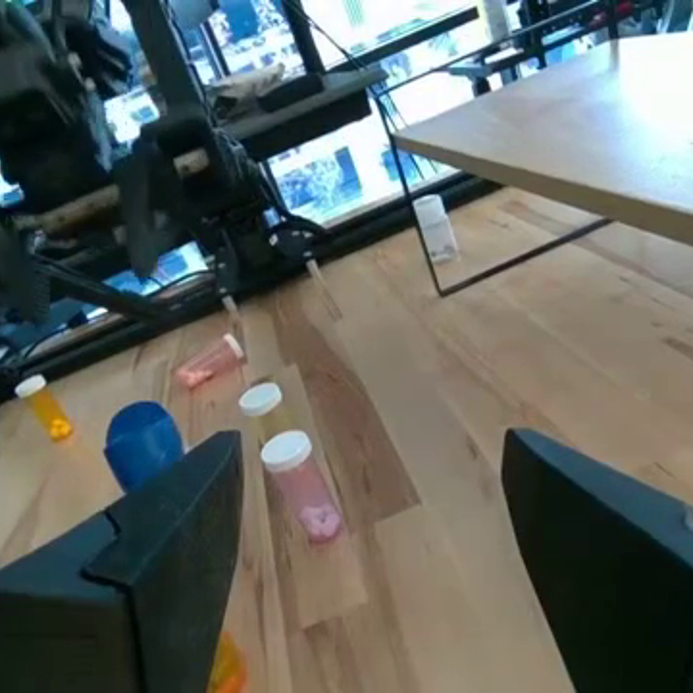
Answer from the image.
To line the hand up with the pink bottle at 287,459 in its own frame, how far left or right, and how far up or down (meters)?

0.030 left, 0.110 down

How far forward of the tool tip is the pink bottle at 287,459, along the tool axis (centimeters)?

18.3

